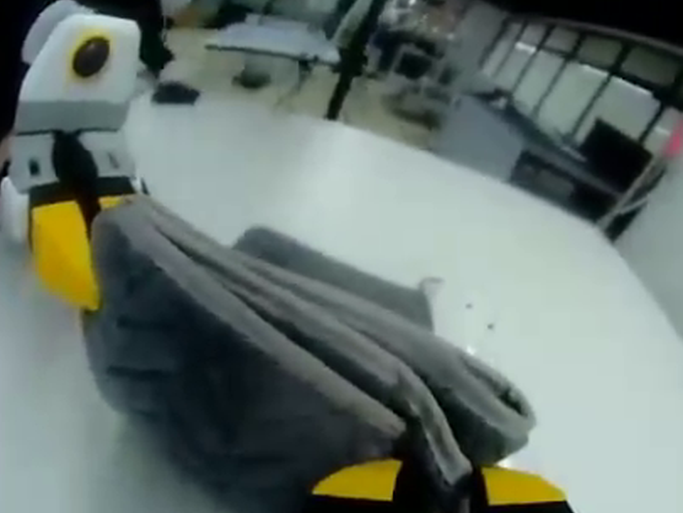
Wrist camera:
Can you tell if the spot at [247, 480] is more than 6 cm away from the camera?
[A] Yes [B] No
A
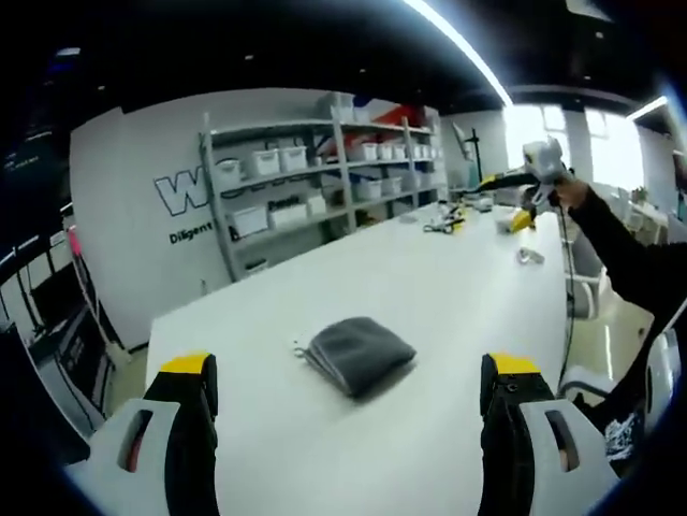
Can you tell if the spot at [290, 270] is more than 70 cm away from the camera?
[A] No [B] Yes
B
